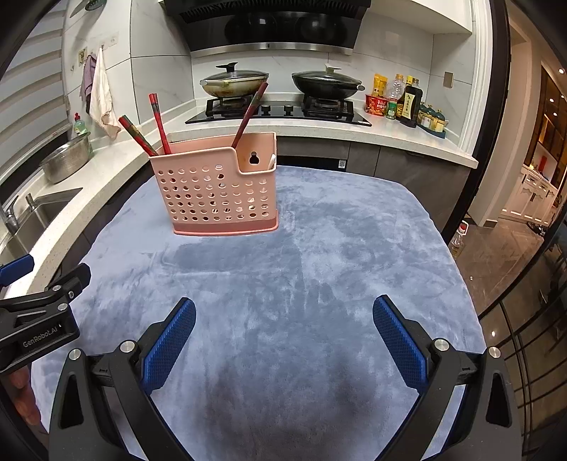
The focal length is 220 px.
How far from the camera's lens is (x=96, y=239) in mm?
341

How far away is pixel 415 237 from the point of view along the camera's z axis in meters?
0.33

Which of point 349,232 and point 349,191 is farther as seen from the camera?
point 349,191

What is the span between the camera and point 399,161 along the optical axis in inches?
29.11

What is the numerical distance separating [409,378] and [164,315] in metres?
0.27

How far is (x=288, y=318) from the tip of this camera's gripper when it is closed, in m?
0.12

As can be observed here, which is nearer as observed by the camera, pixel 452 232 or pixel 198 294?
pixel 198 294

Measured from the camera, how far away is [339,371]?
191 mm

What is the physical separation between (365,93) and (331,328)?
130.5cm

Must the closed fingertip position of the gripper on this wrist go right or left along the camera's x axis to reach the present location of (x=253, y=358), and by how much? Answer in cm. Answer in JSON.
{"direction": "left", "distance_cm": 3.4}

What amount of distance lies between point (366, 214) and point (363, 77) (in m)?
1.10

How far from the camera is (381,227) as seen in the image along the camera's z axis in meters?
0.35

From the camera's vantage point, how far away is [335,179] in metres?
0.48

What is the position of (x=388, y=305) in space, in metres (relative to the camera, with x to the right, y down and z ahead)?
(0.049, 0.032, 0.092)

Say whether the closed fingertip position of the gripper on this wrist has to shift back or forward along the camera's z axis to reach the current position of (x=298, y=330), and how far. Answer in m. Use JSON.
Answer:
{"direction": "forward", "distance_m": 0.098}

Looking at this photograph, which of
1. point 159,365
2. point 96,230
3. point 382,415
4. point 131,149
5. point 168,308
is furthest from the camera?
point 131,149

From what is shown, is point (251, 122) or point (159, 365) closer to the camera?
point (159, 365)

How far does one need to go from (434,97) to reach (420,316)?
4.440 feet

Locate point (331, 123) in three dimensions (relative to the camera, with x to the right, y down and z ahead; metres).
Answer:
(0.174, -0.424, 0.722)

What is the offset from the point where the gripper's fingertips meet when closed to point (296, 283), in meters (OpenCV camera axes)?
(0.014, 0.021, 0.143)

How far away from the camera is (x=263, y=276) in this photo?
0.928 feet

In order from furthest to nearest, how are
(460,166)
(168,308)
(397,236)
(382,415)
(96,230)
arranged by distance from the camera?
(460,166), (96,230), (397,236), (168,308), (382,415)

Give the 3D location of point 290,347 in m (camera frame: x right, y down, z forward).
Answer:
(0.006, 0.116, 0.214)

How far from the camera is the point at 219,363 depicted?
199 millimetres

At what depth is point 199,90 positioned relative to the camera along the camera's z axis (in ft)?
3.38

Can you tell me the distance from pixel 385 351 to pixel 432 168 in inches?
33.41

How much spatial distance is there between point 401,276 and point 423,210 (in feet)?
0.73
